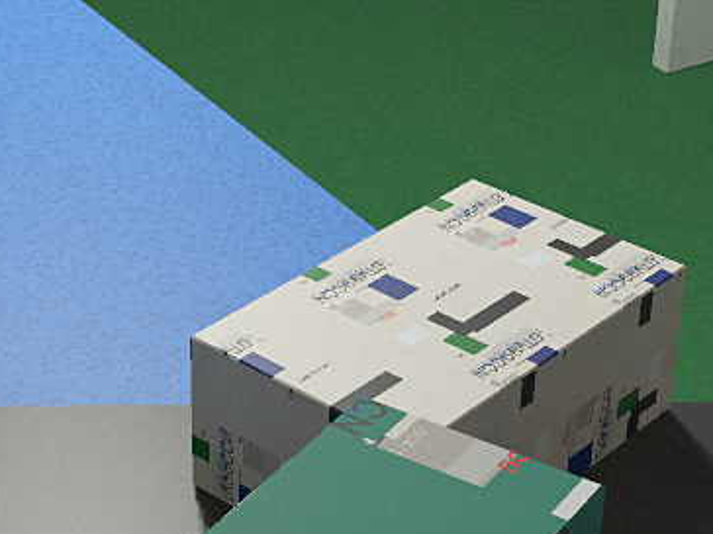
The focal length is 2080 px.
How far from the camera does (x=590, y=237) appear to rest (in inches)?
31.14

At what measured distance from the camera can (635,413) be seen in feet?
2.578

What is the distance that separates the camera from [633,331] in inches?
29.92

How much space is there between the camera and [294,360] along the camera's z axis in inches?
28.03

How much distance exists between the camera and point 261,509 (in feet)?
1.386

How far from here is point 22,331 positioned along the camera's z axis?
84.8 centimetres

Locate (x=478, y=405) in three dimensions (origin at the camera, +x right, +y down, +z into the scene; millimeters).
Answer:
(41, 46, 692)

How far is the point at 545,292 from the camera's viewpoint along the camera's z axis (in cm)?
75.5

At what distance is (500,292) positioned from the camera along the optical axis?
755 millimetres

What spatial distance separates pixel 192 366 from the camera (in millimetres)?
730
